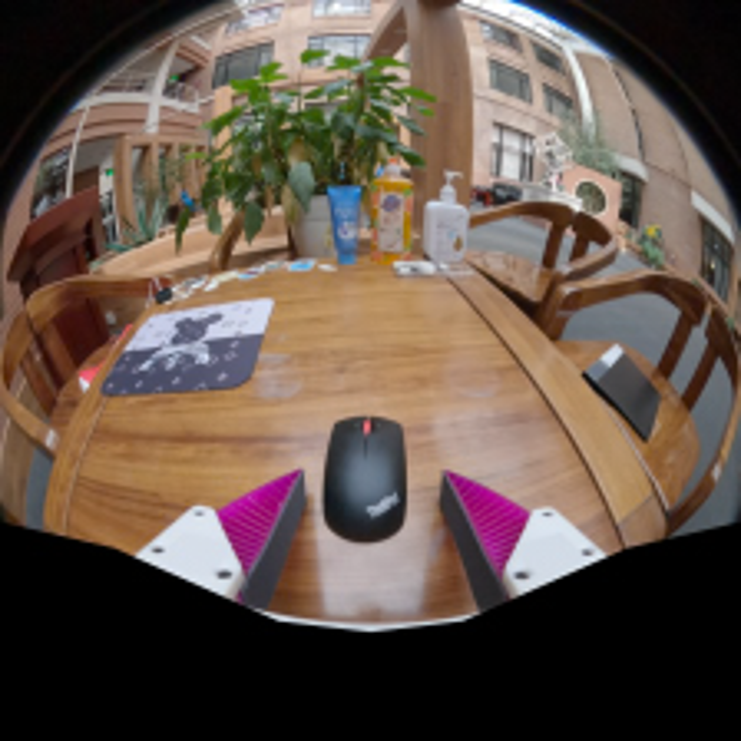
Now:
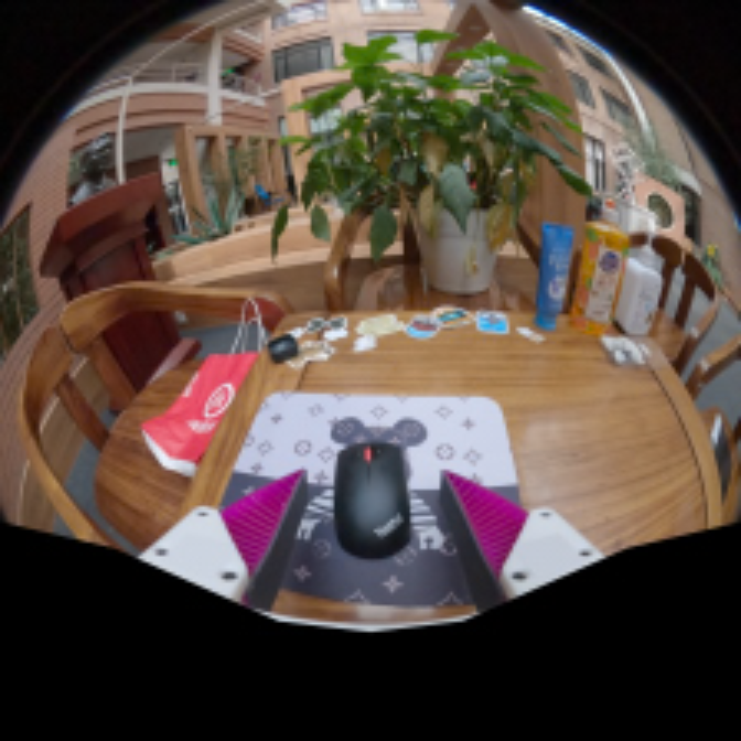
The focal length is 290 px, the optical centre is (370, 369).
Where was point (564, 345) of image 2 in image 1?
[354, 271]
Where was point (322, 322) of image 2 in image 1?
[193, 280]
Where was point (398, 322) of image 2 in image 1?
[236, 273]
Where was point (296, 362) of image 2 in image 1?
[169, 301]
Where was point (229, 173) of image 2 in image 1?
[158, 182]
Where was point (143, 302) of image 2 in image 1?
[83, 291]
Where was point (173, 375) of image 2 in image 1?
[102, 350]
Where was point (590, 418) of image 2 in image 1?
[346, 303]
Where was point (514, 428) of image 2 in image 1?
[279, 311]
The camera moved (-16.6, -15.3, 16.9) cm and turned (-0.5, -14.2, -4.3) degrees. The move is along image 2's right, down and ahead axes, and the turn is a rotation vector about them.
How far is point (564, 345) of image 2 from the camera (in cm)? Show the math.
In image 1: (354, 271)
Lens distortion: too large to triangulate
Depth ≈ 34.9 cm
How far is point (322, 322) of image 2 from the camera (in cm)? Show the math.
In image 1: (193, 280)
Lens distortion: too large to triangulate
Depth ≈ 44.6 cm
